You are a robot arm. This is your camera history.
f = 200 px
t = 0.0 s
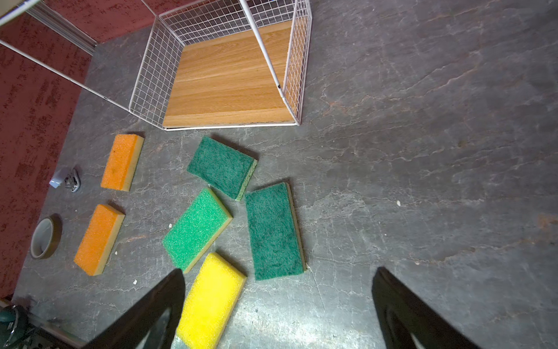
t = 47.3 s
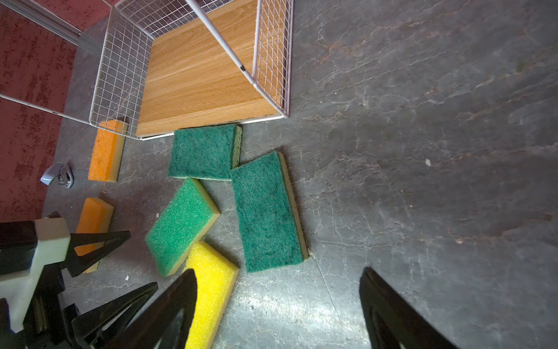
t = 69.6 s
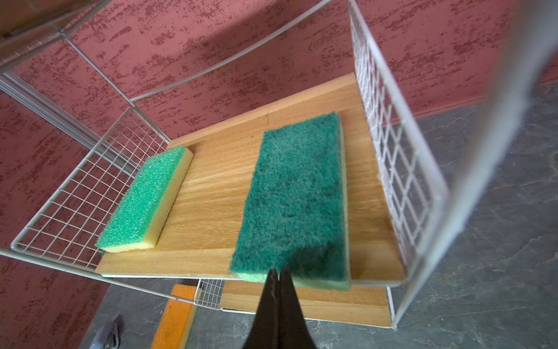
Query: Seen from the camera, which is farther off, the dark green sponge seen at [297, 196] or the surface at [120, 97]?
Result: the surface at [120, 97]
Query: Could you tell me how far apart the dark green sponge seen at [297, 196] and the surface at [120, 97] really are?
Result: around 0.587 m
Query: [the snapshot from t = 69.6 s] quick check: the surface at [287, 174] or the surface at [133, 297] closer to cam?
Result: the surface at [287, 174]
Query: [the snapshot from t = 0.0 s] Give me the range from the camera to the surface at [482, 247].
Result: around 0.210 m
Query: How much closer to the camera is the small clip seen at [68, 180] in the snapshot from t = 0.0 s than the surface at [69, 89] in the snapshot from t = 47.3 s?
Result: 0.092 m
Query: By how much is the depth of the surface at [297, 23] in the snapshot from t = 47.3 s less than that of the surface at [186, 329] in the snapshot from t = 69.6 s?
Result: 0.111 m
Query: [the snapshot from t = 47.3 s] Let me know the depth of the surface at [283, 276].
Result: around 0.222 m
